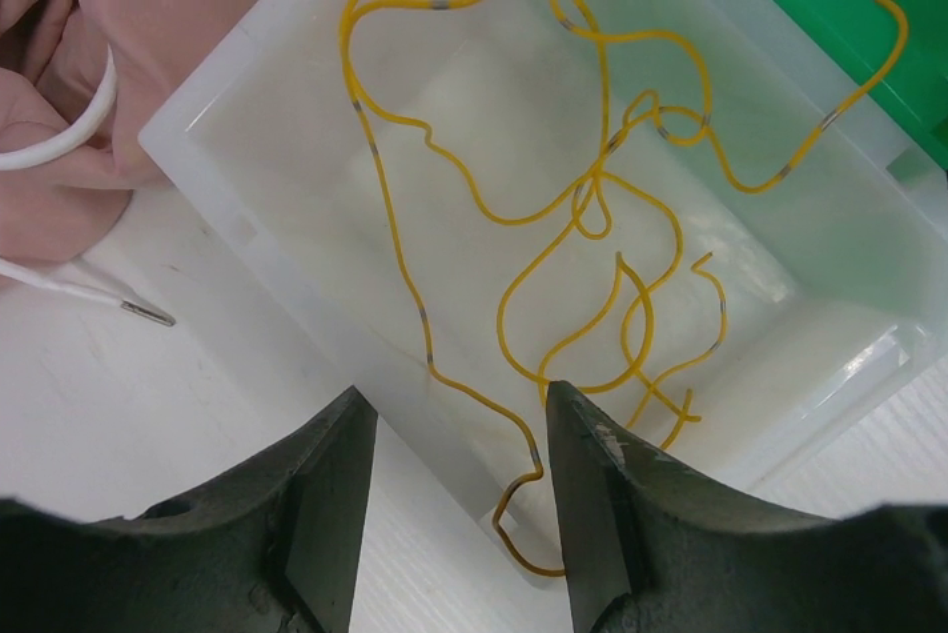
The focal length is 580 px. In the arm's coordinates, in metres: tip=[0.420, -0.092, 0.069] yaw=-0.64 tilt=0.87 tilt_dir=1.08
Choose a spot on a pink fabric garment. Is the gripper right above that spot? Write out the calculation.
Pink fabric garment: at (53, 203)
Going straight down, the gripper lands at: (460, 393)
Gap right in the image ≈ -0.140 m
Gap up in the image ≈ 0.058 m
Image right, in the arm's axes = (cos(yaw), sin(yaw)) = (cos(-0.64), sin(-0.64)) = (0.802, -0.597)
Image up, in the arm's axes = (-sin(yaw), cos(yaw)) = (0.597, 0.802)
Move = gap right × image right + gap up × image up = -0.140 × (0.802, -0.597) + 0.058 × (0.597, 0.802) = (-0.078, 0.130) m
Goal = tip + move = (0.420, -0.092) + (-0.078, 0.130) = (0.342, 0.038) m
Length of the move = √((-0.078)² + 0.130²) = 0.152 m
Lined up (within 0.02 m)? 0.152 ≥ 0.02, so no
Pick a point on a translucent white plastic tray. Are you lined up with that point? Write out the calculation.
Translucent white plastic tray: at (846, 249)
Going straight down, the gripper lands at: (460, 393)
Gap right in the image ≈ 0.100 m
Gap up in the image ≈ 0.036 m
Image right, in the arm's axes = (cos(yaw), sin(yaw)) = (cos(-0.64), sin(-0.64)) = (0.802, -0.597)
Image up, in the arm's axes = (-sin(yaw), cos(yaw)) = (0.597, 0.802)
Move = gap right × image right + gap up × image up = 0.100 × (0.802, -0.597) + 0.036 × (0.597, 0.802) = (0.102, -0.031) m
Goal = tip + move = (0.420, -0.092) + (0.102, -0.031) = (0.522, -0.123) m
Length of the move = √(0.102² + (-0.031)²) = 0.107 m
Lined up (within 0.02 m)? 0.107 ≥ 0.02, so no
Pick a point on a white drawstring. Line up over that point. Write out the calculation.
White drawstring: at (21, 159)
Going straight down, the gripper lands at: (460, 393)
Gap right in the image ≈ -0.132 m
Gap up in the image ≈ 0.066 m
Image right, in the arm's axes = (cos(yaw), sin(yaw)) = (cos(-0.64), sin(-0.64)) = (0.802, -0.597)
Image up, in the arm's axes = (-sin(yaw), cos(yaw)) = (0.597, 0.802)
Move = gap right × image right + gap up × image up = -0.132 × (0.802, -0.597) + 0.066 × (0.597, 0.802) = (-0.066, 0.132) m
Goal = tip + move = (0.420, -0.092) + (-0.066, 0.132) = (0.354, 0.040) m
Length of the move = √((-0.066)² + 0.132²) = 0.148 m
Already lined up (within 0.02 m)? 0.148 ≥ 0.02, so no
